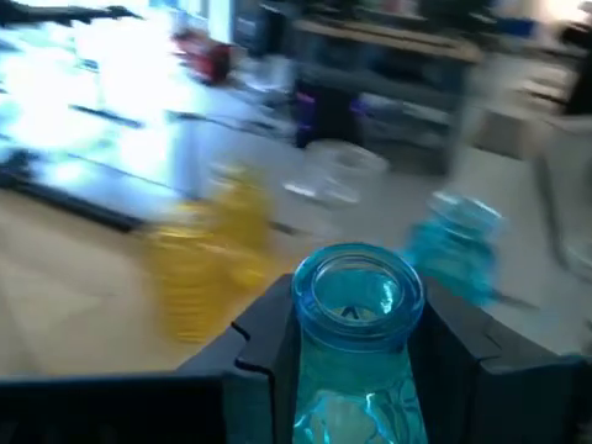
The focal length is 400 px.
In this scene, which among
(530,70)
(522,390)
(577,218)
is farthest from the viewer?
(530,70)

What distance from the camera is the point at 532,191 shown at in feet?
9.376

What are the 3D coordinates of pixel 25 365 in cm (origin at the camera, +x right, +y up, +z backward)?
(-22.6, -12.0, -34.1)

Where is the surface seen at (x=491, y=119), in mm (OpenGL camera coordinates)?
(2036, 1072, -4081)

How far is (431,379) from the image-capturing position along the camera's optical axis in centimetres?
8.2

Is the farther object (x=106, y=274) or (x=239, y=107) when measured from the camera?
(x=239, y=107)

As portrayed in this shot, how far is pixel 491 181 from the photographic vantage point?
9.653 feet

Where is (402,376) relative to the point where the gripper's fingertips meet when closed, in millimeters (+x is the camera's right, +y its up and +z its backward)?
(11, -19, 12)

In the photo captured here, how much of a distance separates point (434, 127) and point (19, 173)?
3.097 metres

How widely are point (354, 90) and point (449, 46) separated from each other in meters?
0.700

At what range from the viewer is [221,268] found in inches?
11.72

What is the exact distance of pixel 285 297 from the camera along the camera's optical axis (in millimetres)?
89

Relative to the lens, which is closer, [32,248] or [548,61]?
[32,248]

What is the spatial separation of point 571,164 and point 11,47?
15.717 ft

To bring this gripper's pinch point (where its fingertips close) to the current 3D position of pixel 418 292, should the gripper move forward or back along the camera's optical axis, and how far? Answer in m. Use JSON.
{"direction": "back", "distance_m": 0.019}

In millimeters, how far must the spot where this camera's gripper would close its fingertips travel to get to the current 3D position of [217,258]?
199

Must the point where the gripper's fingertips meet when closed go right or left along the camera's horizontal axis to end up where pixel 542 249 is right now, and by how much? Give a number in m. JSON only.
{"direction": "right", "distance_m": 1.378}

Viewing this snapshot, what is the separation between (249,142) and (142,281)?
9.259 ft

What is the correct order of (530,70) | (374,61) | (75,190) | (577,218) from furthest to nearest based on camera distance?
(530,70) > (374,61) > (577,218) > (75,190)

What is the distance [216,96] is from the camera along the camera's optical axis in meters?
3.998

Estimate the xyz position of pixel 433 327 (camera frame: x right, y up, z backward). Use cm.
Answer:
(2.8, -2.1, -8.0)

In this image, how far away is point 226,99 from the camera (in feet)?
12.992

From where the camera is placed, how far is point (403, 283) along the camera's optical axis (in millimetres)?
98

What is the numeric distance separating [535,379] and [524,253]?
7.994 ft

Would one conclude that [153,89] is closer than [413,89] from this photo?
No

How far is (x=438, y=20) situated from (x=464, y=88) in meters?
0.538

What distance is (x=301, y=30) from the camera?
3.095m
